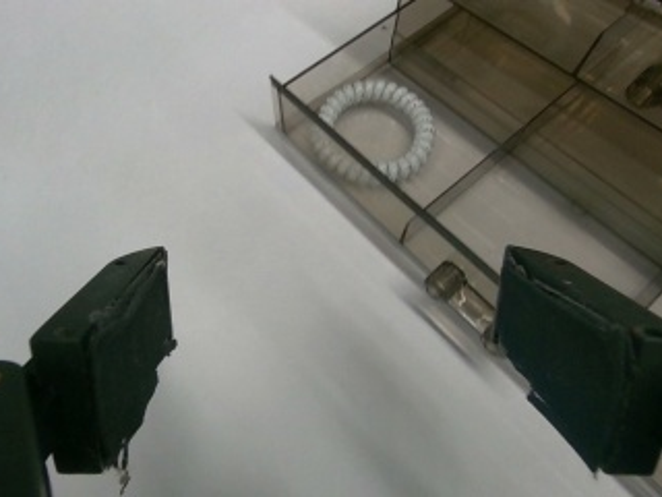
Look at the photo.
distance from camera to the smoky drawer at pixel <480, 174> in centimeters?
19.1
distance from camera to point <648, 264> in centimeters?
18.0
distance from camera to point <520, 21> in centimeters?
17.5
distance from camera to point <648, 357> in centimeters?
6.7
